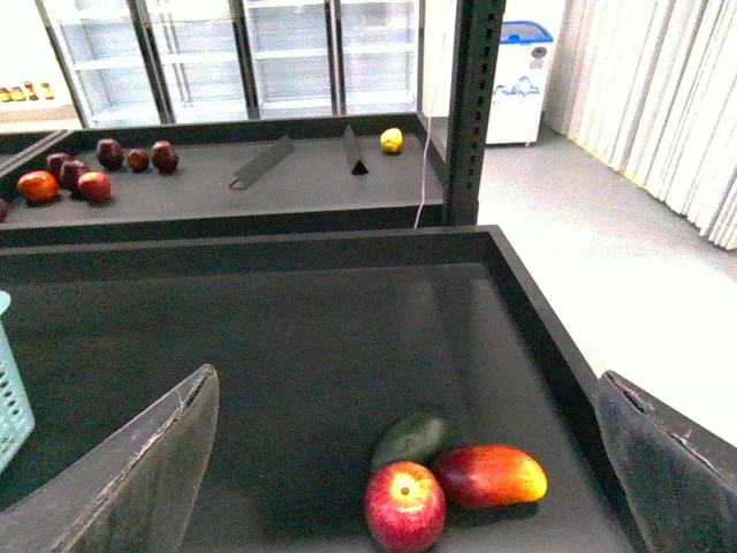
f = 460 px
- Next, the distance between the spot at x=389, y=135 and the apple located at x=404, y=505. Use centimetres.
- 118.9 cm or so.
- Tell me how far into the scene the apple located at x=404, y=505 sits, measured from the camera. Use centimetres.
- Roughly 42.4 cm from the viewpoint.
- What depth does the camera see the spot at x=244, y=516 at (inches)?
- It's 19.0 in away.
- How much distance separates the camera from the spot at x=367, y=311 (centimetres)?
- The camera is 77.4 cm from the spot at x=367, y=311.
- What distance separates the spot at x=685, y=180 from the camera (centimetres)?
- That's 244.9 cm.
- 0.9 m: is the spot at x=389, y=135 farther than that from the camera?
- yes
